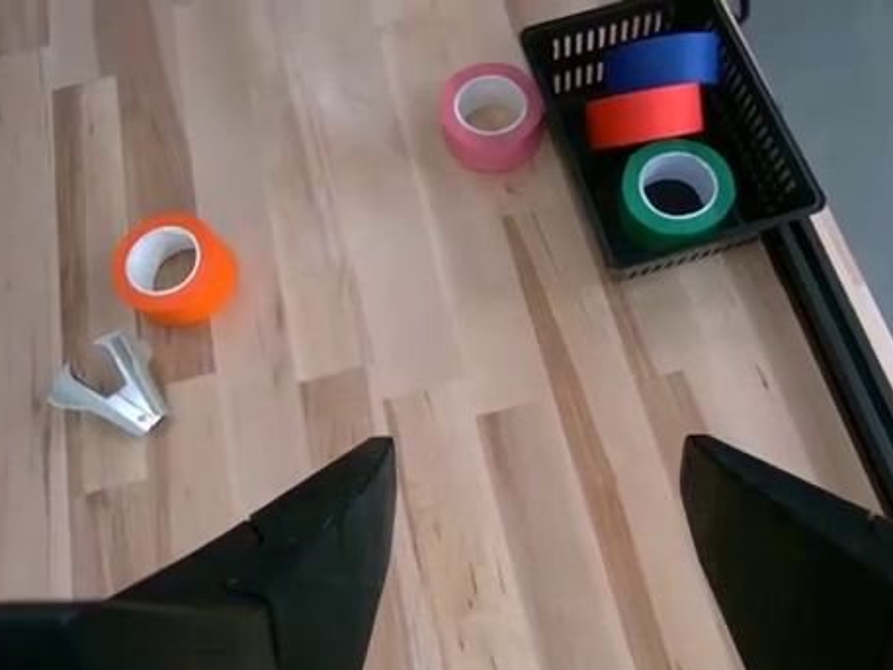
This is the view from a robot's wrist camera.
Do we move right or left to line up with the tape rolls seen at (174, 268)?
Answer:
Left
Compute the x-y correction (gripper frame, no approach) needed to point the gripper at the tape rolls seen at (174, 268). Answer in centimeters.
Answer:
Left 19.8 cm / down 3.0 cm
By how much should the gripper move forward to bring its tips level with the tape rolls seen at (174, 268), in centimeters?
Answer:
27.4 cm
